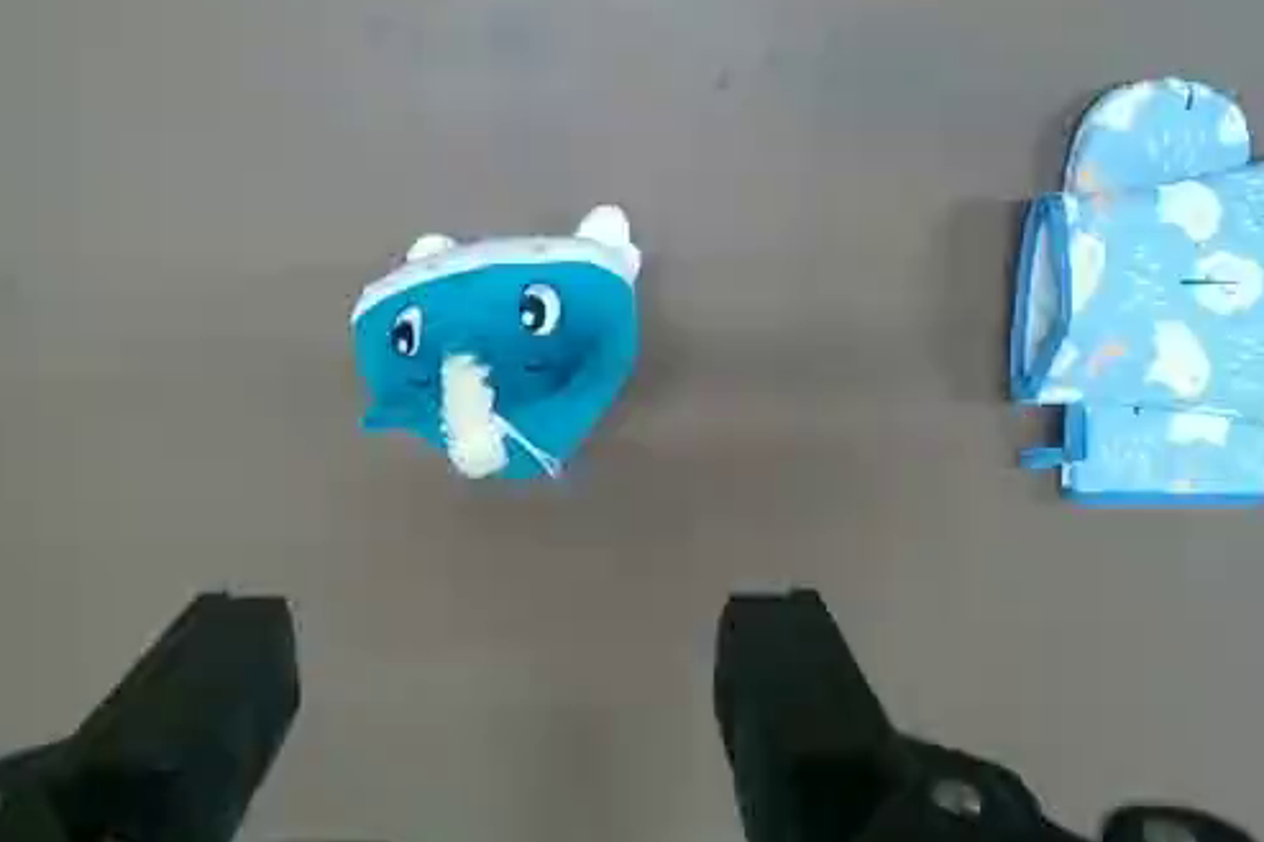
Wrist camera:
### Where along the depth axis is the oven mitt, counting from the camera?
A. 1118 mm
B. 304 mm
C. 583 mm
C

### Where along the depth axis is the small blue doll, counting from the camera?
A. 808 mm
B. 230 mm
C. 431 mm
C

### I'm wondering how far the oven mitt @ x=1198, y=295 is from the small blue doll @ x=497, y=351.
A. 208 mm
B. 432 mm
B

